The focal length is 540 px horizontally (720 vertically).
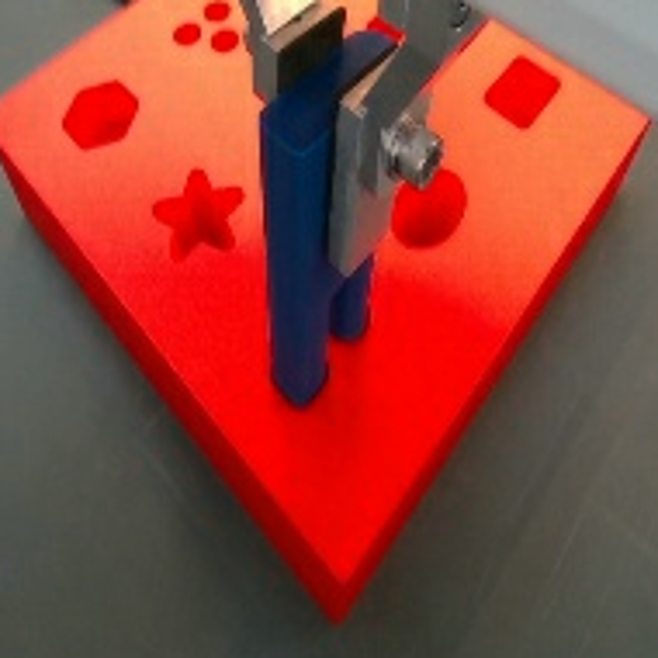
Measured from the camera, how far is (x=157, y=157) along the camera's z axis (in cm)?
23.3

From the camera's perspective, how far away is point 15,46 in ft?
1.114

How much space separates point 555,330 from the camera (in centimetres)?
26.3

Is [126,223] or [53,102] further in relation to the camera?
[53,102]

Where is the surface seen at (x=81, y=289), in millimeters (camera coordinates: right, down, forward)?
(-124, -15, 262)

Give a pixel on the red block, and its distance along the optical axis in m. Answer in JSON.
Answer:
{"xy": [157, 167], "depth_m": 0.231}

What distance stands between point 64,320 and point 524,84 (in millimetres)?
243

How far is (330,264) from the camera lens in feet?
0.459

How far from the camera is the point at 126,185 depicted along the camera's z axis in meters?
0.226

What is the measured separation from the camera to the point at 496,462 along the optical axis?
235 mm

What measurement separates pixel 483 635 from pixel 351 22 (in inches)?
8.66

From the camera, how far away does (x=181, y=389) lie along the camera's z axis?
19.9cm

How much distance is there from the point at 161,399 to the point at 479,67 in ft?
0.627

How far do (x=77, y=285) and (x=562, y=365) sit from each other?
234 mm

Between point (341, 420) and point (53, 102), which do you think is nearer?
point (341, 420)

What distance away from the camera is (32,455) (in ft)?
0.741

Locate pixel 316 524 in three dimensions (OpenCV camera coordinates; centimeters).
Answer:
(-0.4, 4.6, 17.1)

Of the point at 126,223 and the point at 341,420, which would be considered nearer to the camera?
the point at 341,420
